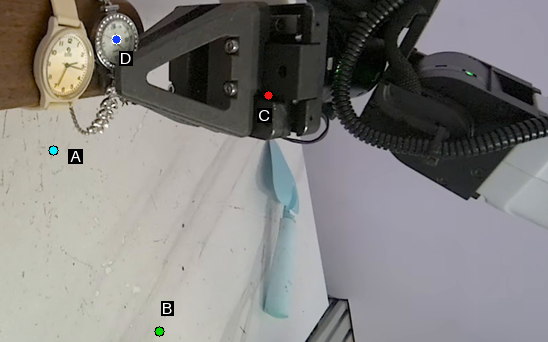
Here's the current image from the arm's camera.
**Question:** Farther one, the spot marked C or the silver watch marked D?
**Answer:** the spot marked C

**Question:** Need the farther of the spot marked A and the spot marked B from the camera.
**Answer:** the spot marked B

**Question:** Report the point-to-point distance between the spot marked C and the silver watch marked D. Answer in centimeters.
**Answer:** roughly 8.7 cm

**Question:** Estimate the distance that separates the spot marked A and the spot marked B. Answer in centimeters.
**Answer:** roughly 17.2 cm

